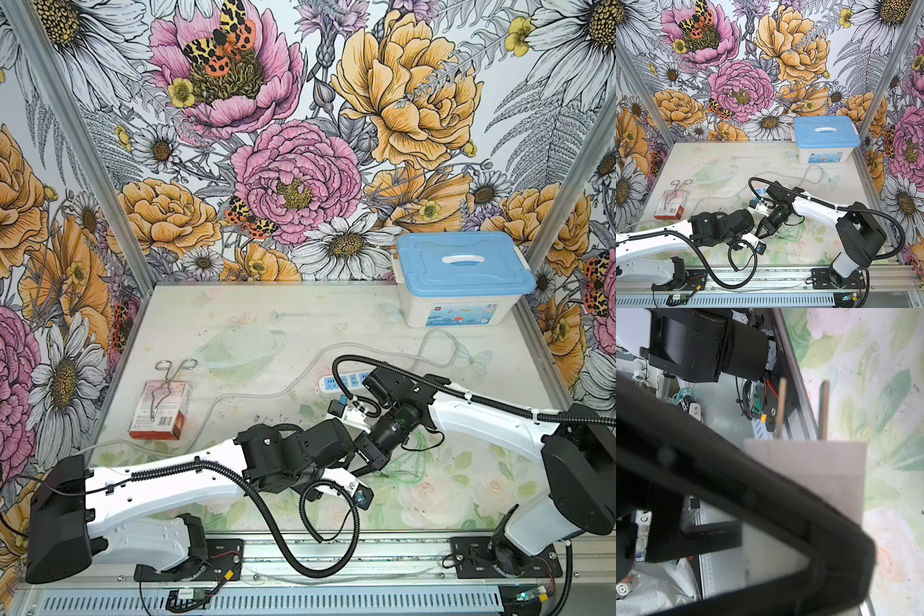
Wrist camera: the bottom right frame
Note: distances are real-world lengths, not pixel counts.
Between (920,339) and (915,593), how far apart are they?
0.174m

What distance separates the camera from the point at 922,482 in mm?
156

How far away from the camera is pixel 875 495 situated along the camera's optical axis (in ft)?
0.619

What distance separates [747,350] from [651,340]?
10.5 centimetres

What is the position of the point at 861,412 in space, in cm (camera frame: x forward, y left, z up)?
(20.6, -8.5, 4.1)

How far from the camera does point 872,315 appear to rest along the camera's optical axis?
0.202 metres

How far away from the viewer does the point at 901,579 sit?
0.165m

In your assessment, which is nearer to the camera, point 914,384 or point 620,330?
point 914,384

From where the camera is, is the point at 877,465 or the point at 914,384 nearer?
the point at 914,384

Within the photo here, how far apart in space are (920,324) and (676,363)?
0.787 feet

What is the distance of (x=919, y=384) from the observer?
16.1 cm

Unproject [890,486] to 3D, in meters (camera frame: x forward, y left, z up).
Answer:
(0.177, -0.099, -0.019)

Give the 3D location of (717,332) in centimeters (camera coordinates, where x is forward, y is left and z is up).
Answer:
(27.2, 5.6, 13.2)

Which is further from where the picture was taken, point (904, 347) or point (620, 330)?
point (620, 330)

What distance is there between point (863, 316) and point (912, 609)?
0.234 meters

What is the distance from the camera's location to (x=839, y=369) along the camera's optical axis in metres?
0.234

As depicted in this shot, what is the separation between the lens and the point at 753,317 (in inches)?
14.75

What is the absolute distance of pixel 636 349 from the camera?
10.75 inches

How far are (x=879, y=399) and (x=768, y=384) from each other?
7.46 inches

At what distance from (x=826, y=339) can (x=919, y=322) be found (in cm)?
10.3

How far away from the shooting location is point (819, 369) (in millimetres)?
260
